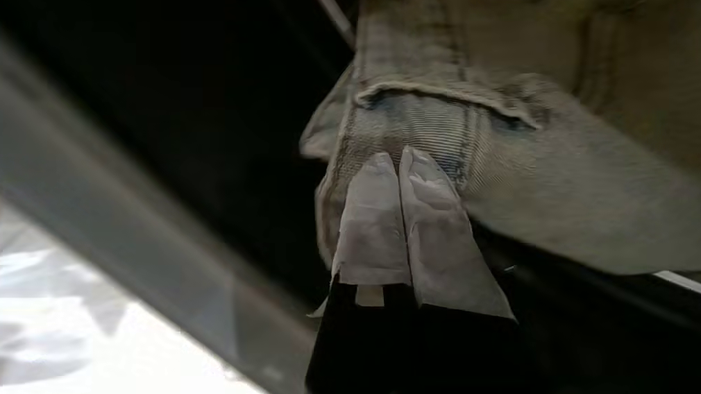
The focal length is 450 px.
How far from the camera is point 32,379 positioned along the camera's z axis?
47.3cm

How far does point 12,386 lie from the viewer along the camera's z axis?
468 millimetres

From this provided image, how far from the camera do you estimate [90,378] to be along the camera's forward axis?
482 mm

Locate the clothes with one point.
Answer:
(510, 139)

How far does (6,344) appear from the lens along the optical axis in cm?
47.9

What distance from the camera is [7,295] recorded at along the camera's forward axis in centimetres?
49.4

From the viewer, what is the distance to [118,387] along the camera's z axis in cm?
48.3

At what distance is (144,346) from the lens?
0.50 metres

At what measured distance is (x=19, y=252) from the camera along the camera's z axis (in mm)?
510
